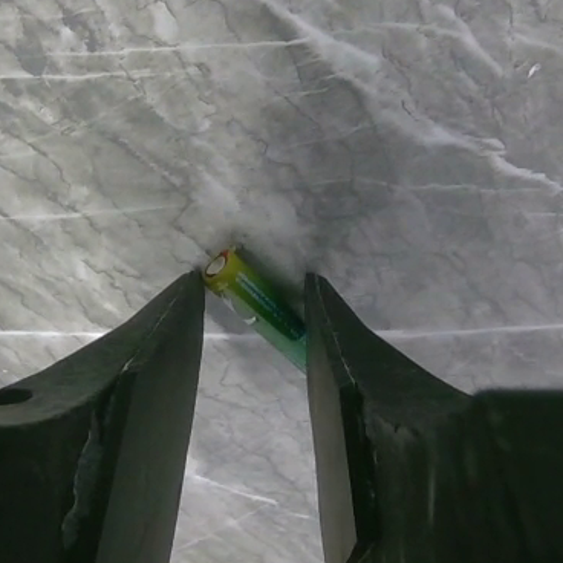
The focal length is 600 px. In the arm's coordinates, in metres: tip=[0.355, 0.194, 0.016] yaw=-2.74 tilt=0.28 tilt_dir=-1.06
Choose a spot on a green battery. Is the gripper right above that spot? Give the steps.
Green battery: at (231, 279)
Spot straight below the gripper: (249, 290)
Offset right in the picture ≈ -0.004 m
Offset up in the picture ≈ 0.009 m
Picture right, in the arm's axes = (cos(yaw), sin(yaw)) = (cos(-2.74), sin(-2.74)) = (-0.920, -0.391)
Picture up, in the arm's axes = (-sin(yaw), cos(yaw)) = (0.391, -0.920)
Move = offset right * picture right + offset up * picture up = -0.004 * (-0.920, -0.391) + 0.009 * (0.391, -0.920) = (0.007, -0.007) m
Goal = tip + move = (0.355, 0.194) + (0.007, -0.007) = (0.362, 0.187) m
Length of the move = sqrt(0.007^2 + (-0.007)^2) = 0.010 m
Lined up (within 0.02 m)? 0.010 < 0.02, so yes
